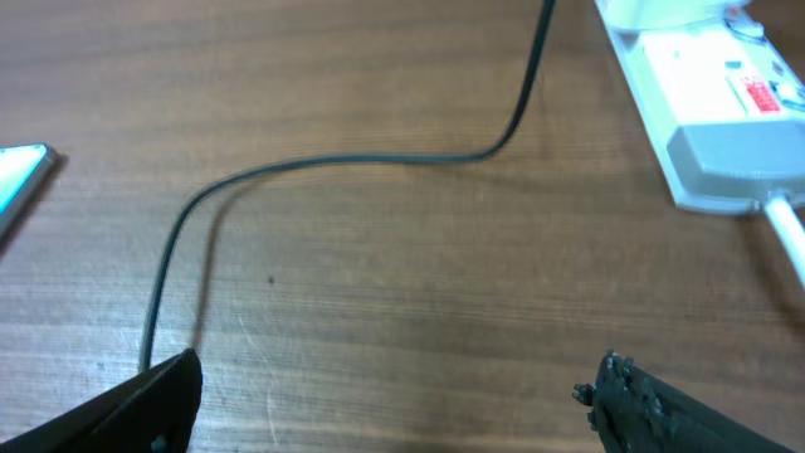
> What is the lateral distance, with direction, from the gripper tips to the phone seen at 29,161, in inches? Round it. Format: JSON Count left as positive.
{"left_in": 9}
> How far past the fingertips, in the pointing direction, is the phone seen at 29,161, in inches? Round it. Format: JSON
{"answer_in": 7}
